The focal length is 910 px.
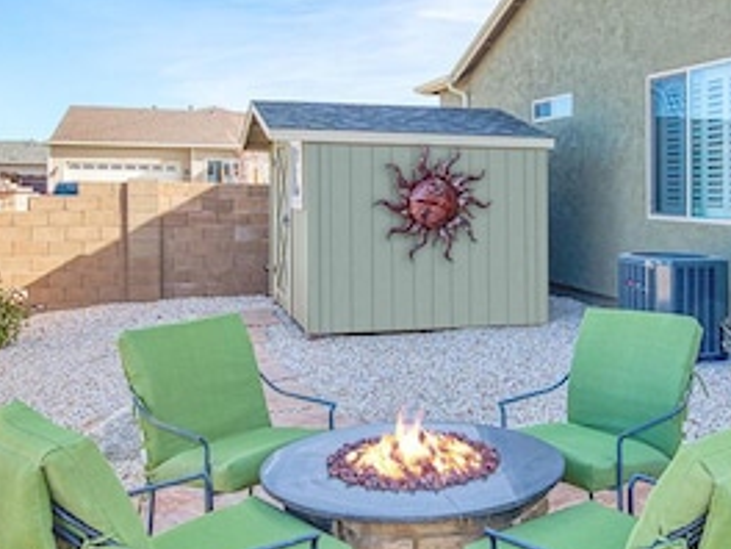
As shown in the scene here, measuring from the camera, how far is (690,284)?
24.8 ft

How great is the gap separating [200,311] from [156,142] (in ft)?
72.3

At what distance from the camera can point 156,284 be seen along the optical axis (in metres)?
12.7

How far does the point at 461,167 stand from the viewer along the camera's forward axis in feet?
31.6

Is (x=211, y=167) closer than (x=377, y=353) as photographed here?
No

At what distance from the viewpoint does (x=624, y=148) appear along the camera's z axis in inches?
398

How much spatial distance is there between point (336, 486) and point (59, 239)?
10.4 meters

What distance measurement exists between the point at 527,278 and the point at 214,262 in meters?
4.82

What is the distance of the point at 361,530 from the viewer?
2.49 m

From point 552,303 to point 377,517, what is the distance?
941 cm

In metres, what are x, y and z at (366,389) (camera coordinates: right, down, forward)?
(0.03, 0.88, 6.95)

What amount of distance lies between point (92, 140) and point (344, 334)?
2444 cm

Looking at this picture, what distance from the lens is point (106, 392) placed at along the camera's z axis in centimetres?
712

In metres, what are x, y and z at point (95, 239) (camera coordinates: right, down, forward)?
(-3.48, -0.43, 12.45)

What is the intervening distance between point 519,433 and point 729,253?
5.63m

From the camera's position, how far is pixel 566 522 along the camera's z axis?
2654 mm

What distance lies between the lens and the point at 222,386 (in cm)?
405

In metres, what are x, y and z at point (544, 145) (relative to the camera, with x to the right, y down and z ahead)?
(1.97, -1.40, 9.85)

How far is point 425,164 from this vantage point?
9.51 m
